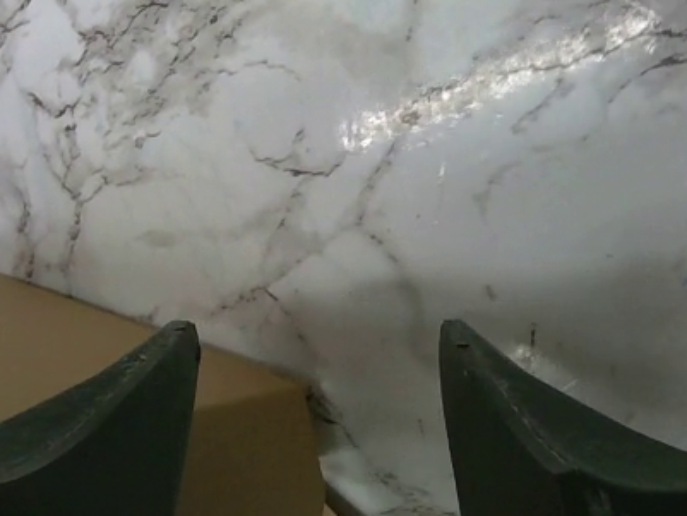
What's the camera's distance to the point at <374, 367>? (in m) 0.182 metres
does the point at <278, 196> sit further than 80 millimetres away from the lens Yep
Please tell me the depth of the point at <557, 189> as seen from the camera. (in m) 0.142 metres
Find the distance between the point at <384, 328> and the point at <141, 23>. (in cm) 11.8 centimetres
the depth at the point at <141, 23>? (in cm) 20.4 centimetres
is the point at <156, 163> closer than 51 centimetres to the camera Yep
